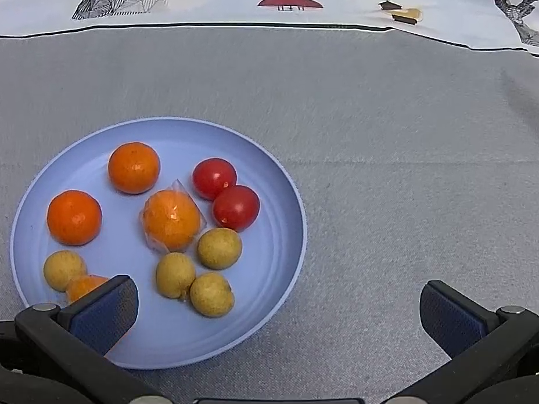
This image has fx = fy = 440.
Question: As the frame is displayed, does the light blue plate at column 168, row 334 sit down or up from the red tomato at column 214, row 174?
Answer: down

Question: Looking at the picture, would you say the light blue plate at column 168, row 334 is left or right of the small yellow fruit at column 62, row 266?
Answer: right

Question: Compared with the red tomato at column 214, row 174, is the small yellow fruit at column 62, row 266 down or up in the picture?
Answer: down

Question: Keeping the small yellow fruit at column 62, row 266 where it is, which way must the red tomato at column 214, row 174 be moved to reach it, right or left?
Answer: left

Question: Quick check: is the red tomato at column 214, row 174 more than 2 cm wide?
Answer: Yes.

